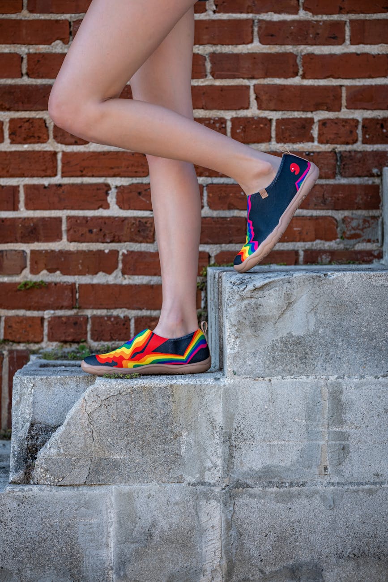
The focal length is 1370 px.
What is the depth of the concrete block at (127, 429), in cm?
278.6
